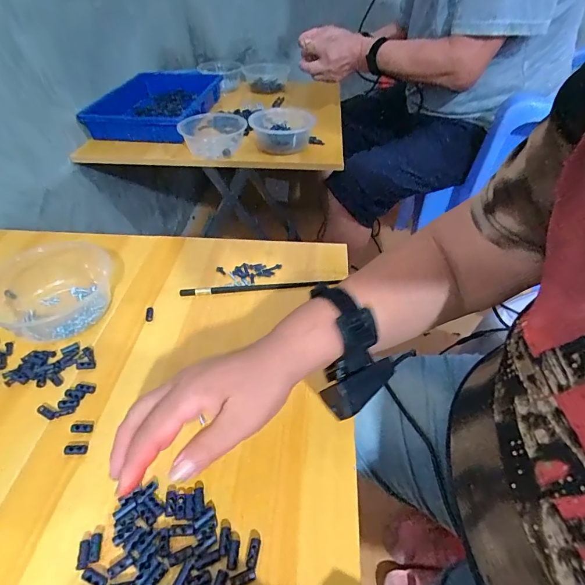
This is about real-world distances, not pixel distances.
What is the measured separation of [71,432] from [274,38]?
1.709 m

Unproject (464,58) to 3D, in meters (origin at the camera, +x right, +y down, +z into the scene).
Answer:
(0.289, -0.394, 0.627)

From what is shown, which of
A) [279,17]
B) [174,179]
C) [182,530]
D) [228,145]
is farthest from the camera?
[279,17]

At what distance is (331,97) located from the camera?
3.299 feet

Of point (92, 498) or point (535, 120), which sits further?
point (535, 120)

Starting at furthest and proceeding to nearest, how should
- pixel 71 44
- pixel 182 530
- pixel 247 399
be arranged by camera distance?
1. pixel 71 44
2. pixel 182 530
3. pixel 247 399

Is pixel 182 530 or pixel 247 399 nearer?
pixel 247 399

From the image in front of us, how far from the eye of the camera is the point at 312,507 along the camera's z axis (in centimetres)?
31.1

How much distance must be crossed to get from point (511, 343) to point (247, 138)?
2.297 feet

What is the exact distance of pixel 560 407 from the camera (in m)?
0.208

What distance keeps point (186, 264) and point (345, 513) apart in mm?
369

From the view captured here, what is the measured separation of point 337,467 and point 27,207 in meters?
0.677

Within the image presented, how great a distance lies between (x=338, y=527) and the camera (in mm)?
299

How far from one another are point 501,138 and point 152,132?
0.709 m

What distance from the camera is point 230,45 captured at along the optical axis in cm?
128.0

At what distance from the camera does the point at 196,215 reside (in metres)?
1.310

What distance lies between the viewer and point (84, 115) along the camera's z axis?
0.791 metres

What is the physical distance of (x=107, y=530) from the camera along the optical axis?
0.958ft

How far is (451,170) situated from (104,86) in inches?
39.10

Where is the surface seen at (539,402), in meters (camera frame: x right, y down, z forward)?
(0.151, 0.067, 0.228)

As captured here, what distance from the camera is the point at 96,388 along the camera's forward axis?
0.383m

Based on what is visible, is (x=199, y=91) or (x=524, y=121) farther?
(x=199, y=91)

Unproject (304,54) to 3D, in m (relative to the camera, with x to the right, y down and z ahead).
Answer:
(0.025, -0.497, 0.778)
